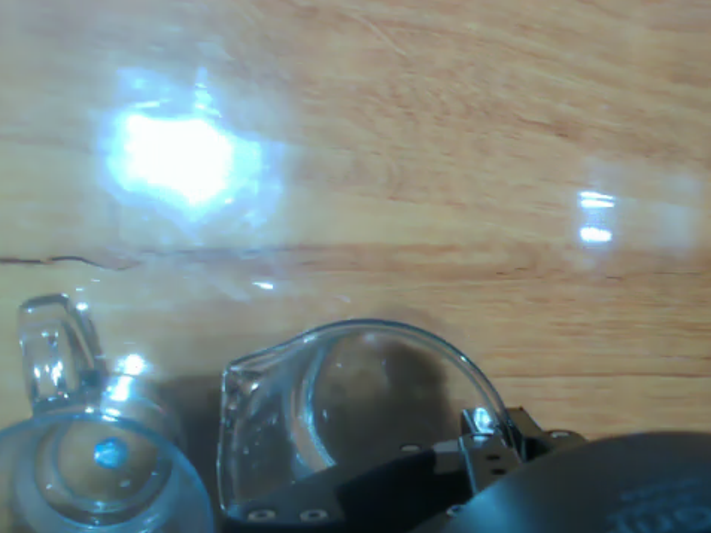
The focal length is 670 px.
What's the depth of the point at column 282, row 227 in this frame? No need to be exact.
~37 cm
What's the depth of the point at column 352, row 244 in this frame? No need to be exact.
~38 cm
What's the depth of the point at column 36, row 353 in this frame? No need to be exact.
~26 cm
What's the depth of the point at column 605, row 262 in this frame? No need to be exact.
~42 cm
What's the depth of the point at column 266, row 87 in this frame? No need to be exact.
~37 cm
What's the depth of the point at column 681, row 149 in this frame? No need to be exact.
~43 cm
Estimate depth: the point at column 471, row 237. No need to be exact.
~39 cm
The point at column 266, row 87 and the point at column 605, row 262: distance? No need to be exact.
~23 cm
